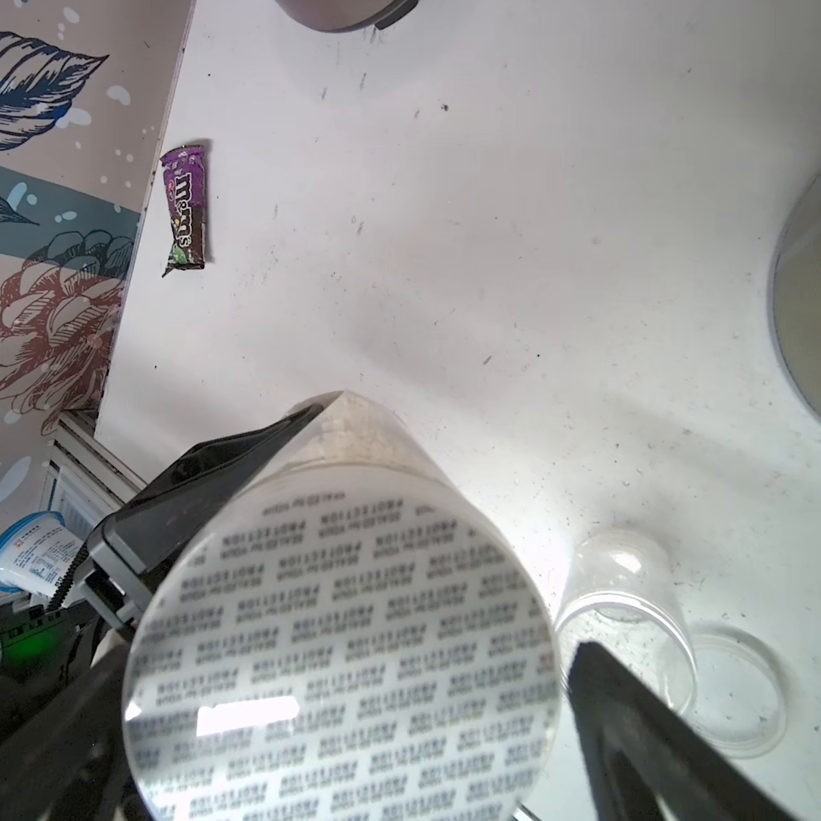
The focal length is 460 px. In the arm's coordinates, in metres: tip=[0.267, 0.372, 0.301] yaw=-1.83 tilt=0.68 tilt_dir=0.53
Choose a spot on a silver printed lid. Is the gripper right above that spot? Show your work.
Silver printed lid: pixel (341, 681)
Where the gripper would land: (361, 667)
Offset right in the picture ~ 0.002 m
Offset up in the picture ~ 0.001 m
Picture right, in the arm's axes = (cos(yaw), sin(yaw)) = (cos(-1.83), sin(-1.83)) = (-0.256, -0.967)
Picture up, in the arm's axes = (-sin(yaw), cos(yaw)) = (0.967, -0.256)
Move = offset right * picture right + offset up * picture up = 0.002 * (-0.256, -0.967) + 0.001 * (0.967, -0.256) = (0.000, -0.002) m
Target = tip + move = (0.267, 0.372) + (0.000, -0.002) = (0.267, 0.370) m
Distance to move = sqrt(0.000**2 + (-0.002)**2) = 0.002 m
Lined up (within 0.02 m)? 0.002 < 0.02, so yes
